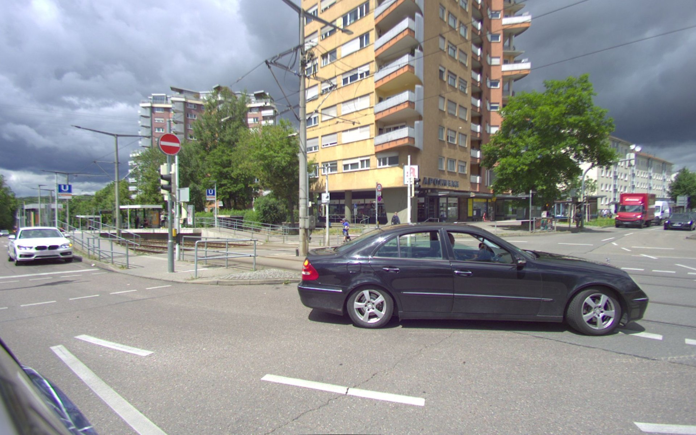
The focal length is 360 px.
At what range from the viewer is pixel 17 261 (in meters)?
13.7

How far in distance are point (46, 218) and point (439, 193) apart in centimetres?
3155

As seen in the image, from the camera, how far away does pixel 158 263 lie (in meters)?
13.1

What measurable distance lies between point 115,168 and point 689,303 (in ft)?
126

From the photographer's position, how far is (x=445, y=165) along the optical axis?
35.0 meters

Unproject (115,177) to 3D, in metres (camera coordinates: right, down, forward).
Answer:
(-20.90, -3.45, 33.34)

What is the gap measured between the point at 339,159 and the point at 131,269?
26.8 meters

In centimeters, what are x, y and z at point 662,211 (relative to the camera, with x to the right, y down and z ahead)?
(3398, -47, 3838)

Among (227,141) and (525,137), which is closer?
(525,137)

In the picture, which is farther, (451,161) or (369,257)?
(451,161)

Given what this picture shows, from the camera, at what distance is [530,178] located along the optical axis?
25.3m

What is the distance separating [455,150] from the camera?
36.6 metres

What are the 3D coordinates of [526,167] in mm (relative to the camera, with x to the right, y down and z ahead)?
(12436, -3195, 24414)

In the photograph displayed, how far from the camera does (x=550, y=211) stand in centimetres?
4640

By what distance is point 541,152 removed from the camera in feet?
80.2

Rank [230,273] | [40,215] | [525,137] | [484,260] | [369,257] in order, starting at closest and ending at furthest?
[484,260]
[369,257]
[230,273]
[525,137]
[40,215]

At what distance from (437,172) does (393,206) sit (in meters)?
5.29

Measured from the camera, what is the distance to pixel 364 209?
38907 mm

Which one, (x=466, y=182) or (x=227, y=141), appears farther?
(x=227, y=141)

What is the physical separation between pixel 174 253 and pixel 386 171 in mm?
19521

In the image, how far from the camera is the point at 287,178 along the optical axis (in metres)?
36.8

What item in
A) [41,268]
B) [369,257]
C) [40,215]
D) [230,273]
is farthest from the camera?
[40,215]

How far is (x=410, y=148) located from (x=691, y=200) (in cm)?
6961
